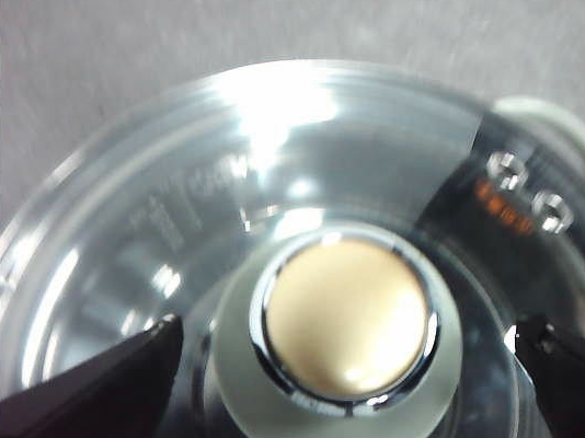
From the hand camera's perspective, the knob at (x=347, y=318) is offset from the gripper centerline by 1 centimeter up.
